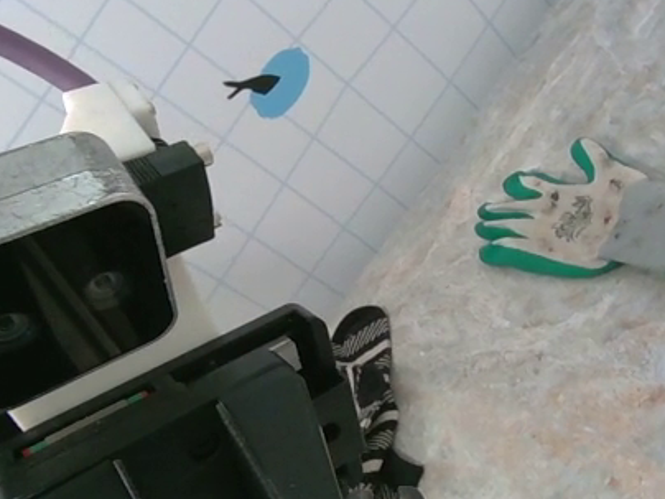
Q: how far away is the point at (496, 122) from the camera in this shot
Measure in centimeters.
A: 71.3 centimeters
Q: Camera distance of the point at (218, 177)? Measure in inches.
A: 28.6 inches
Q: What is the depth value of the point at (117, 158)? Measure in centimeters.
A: 12.0 centimeters
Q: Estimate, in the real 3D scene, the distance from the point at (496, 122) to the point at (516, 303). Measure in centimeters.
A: 25.7 centimeters
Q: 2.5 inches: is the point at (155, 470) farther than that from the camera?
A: yes
